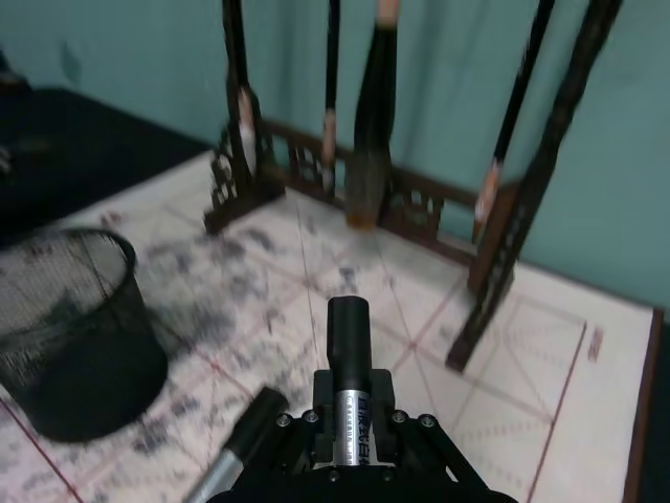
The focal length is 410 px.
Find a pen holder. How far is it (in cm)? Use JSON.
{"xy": [68, 335], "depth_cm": 18.8}
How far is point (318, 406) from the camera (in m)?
0.149
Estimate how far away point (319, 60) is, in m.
0.403
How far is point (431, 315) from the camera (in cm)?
31.9
